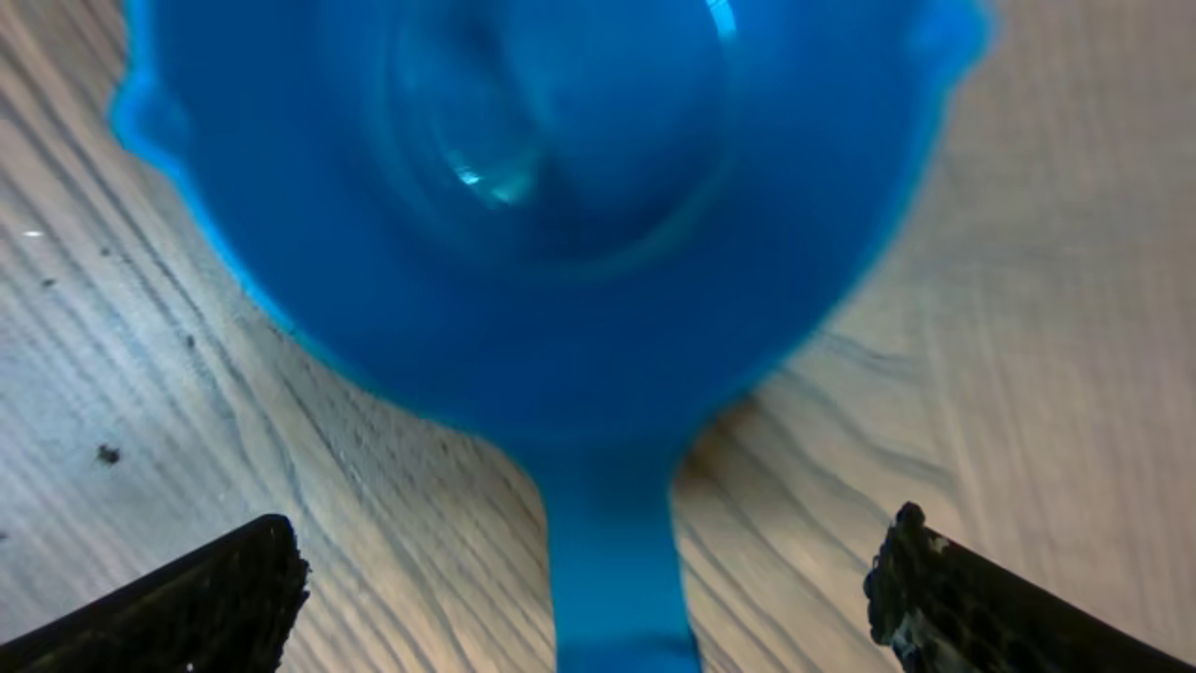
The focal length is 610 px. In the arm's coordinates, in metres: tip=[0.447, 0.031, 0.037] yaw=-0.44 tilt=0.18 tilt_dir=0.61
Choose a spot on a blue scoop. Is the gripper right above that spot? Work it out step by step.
Blue scoop: pixel (546, 199)
Going straight down, the gripper lands at: (594, 552)
Error right in the picture ≈ -0.006 m
Error up in the picture ≈ 0.051 m
Picture right, in the arm's axes = (cos(yaw), sin(yaw)) = (cos(-0.44), sin(-0.44)) = (0.905, -0.426)
Picture up, in the arm's axes = (-sin(yaw), cos(yaw)) = (0.426, 0.905)
Move = error right × picture right + error up × picture up = -0.006 × (0.905, -0.426) + 0.051 × (0.426, 0.905) = (0.016, 0.049) m
Target = tip + move = (0.447, 0.031) + (0.016, 0.049) = (0.463, 0.080) m
Length of the move = √(0.016² + 0.049²) = 0.052 m
Lined up (within 0.02 m)? 0.052 ≥ 0.02, so no
